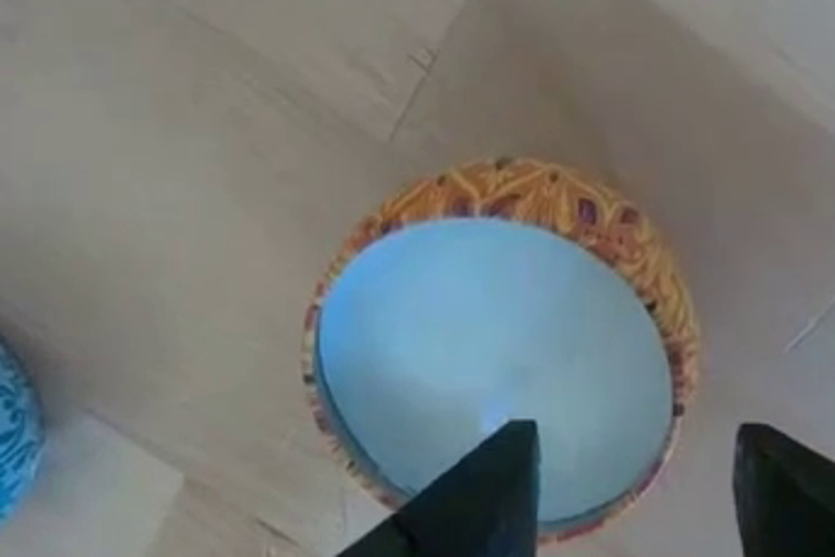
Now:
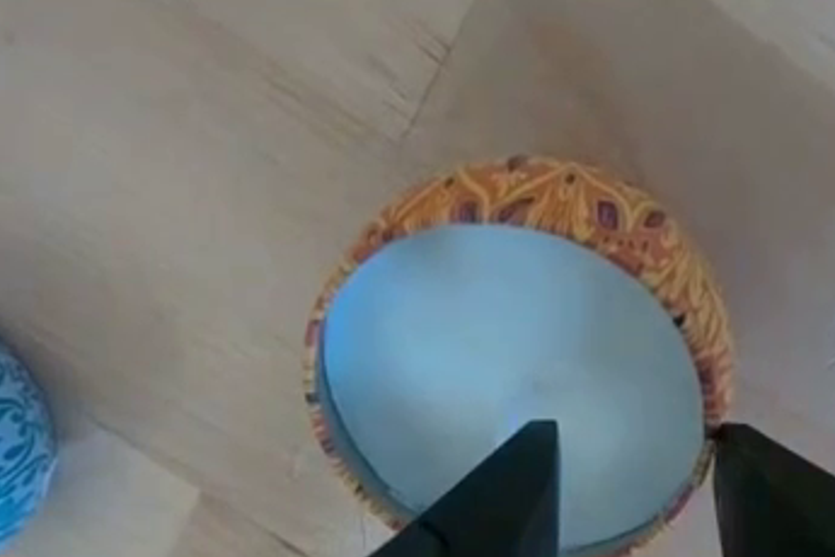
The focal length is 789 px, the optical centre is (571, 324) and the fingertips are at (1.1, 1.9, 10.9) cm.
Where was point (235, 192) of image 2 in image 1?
[230, 189]
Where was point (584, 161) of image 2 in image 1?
[563, 161]
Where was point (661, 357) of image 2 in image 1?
[634, 342]
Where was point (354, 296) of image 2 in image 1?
[350, 285]
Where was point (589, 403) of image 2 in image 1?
[567, 386]
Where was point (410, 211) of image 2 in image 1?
[405, 206]
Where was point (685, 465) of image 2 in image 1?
[655, 441]
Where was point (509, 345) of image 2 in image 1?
[494, 330]
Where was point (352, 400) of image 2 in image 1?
[345, 384]
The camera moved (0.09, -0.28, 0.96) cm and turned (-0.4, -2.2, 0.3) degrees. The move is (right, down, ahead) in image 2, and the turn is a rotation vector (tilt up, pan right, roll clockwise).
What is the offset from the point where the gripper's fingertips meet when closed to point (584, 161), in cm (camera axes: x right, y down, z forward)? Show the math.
Match in image 1: (563, 161)
Lens distortion: small
With the camera's turn undone = (563, 161) rotated by (0.4, 2.2, -0.3) degrees = (592, 155)
Shift in x = 592 - 584 = 8 px, too small to triangulate
Depth by eye: about 12.8 cm
Right of the camera = (x - centre x) * depth / focal length = (584 - 571) * 12.8 / 789 = 0.2 cm
Down from the camera = (y - centre y) * depth / focal length = (161 - 324) * 12.8 / 789 = -2.6 cm
From the fingertips = (right, down, depth) - fingertips = (0.2, -2.6, 12.8) - (1.1, 1.9, 10.9) = (-0.9, -4.5, 1.9) cm
Would closing now pinch that exact spot? no
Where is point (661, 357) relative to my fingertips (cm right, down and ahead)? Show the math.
Match in image 1: (634, 342)
Lens distortion: small
With the camera's turn undone = (634, 342) rotated by (0.4, 2.2, -0.3) degrees = (665, 336)
Shift in y = 336 - 357 = -21 px
Pixels from centre = 336 - 324 = 12 px
Depth = (focal length * move down - pixels from centre * move ahead) / shift = (789 * (-0.28) - 12 * 0.96) / (-21) = (-220.92 - 11.52) / (-21) = -232.44 / (-21) = 11.1 cm
Right of the camera = (x - centre x) * depth / focal length = (661 - 571) * 11.1 / 789 = 1.3 cm
Down from the camera = (y - centre y) * depth / focal length = (357 - 324) * 11.1 / 789 = 0.5 cm
From the fingertips = (right, down, depth) - fingertips = (1.3, 0.5, 11.1) - (1.1, 1.9, 10.9) = (0.2, -1.4, 0.2) cm
Would closing now pinch that exact spot? maybe
